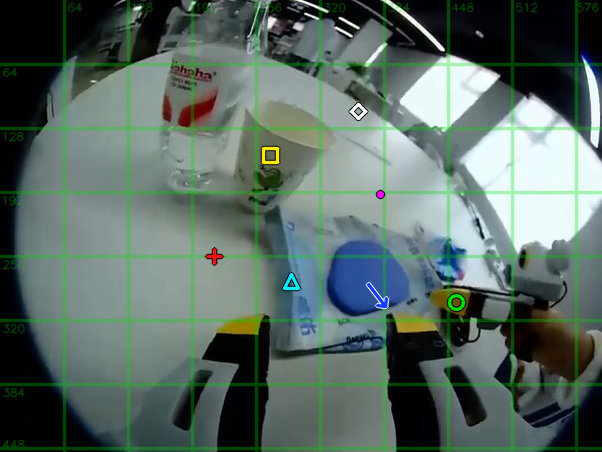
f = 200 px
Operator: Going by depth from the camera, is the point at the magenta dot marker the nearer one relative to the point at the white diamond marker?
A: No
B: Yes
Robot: B: Yes
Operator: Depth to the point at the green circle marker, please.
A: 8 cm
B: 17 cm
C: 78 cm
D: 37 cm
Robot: B: 17 cm
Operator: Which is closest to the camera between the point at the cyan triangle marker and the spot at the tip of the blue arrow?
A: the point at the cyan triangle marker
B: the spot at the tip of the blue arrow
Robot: A: the point at the cyan triangle marker
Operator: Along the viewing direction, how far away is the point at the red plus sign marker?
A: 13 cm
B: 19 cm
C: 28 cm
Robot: A: 13 cm
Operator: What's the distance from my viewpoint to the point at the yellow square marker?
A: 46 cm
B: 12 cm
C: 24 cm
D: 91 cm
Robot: B: 12 cm
